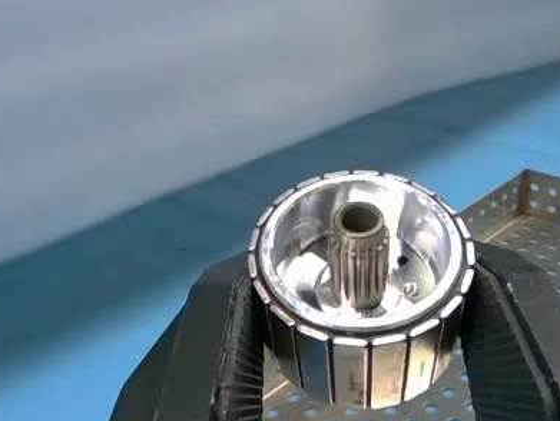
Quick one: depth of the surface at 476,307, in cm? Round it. approx. 8 centimeters
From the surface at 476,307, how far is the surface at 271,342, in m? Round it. approx. 0.03 meters
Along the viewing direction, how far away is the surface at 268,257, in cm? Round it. approx. 9 centimeters
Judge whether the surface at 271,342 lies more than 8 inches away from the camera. no
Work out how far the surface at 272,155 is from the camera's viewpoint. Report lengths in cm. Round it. approx. 70 centimeters
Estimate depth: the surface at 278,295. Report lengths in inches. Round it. approx. 3 inches
